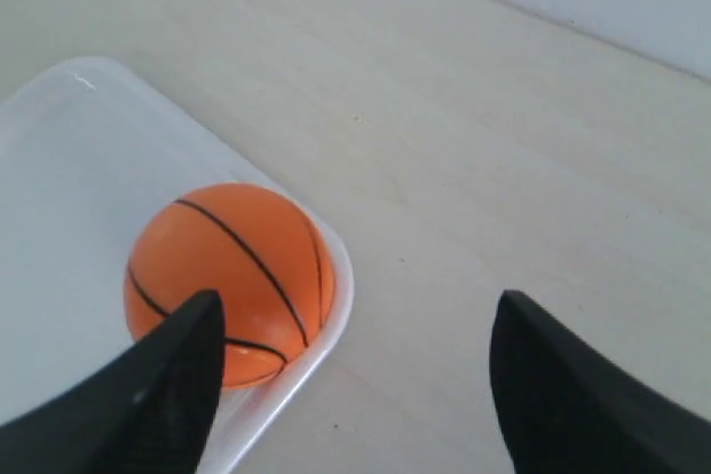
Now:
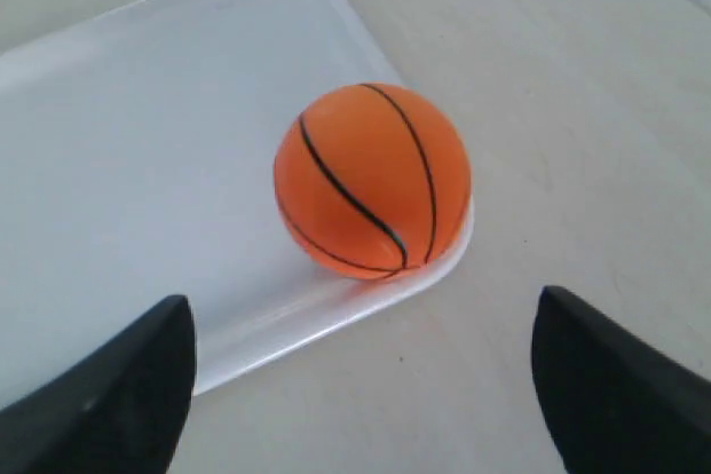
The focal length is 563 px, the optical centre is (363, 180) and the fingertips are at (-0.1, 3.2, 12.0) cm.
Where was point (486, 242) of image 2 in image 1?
[369, 274]
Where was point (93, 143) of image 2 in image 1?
out of view
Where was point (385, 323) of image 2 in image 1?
[309, 398]
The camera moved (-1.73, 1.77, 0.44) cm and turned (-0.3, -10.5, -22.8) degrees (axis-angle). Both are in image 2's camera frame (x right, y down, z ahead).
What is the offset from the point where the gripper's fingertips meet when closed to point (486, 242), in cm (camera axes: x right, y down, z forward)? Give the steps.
In image 1: (369, 274)
Lens distortion: small
Corrected for the turn = (369, 274) rotated by (0.3, 10.5, 22.8) degrees = (434, 288)
Disparity in x = 434 - 486 = -52 px
Pixels from centre = 434 - 363 = 71 px
Depth = (focal length * move right - pixels from centre * move ahead) / disparity = (563 * (-1.73) - 71 * 0.44) / (-52) = (-973.99 - 31.24) / (-52) = -1005.23 / (-52) = 19.3 cm
Right of the camera = (x - centre x) * depth / focal length = (486 - 363) * 19.3 / 563 = 4.2 cm
Down from the camera = (y - centre y) * depth / focal length = (242 - 180) * 19.3 / 563 = 2.1 cm
Offset = (right, down, depth) - fingertips = (4.2, 2.1, 19.3) - (-0.1, 3.2, 12.0) = (4.3, -1.1, 7.3) cm
Between the fingers? no
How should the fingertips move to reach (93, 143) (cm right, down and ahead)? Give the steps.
In image 1: out of view, so can't triangulate
Depth ≈ 23.6 cm
Right of the camera = (x - centre x) * depth / focal length = (93 - 363) * 23.6 / 563 = -11.3 cm
Down from the camera = (y - centre y) * depth / focal length = (143 - 180) * 23.6 / 563 = -1.6 cm
Offset = (right, down, depth) - fingertips = (-11.3, -1.6, 23.6) - (-0.1, 3.2, 12.0) = (-11.2, -4.8, 11.6) cm
Between the fingers? no
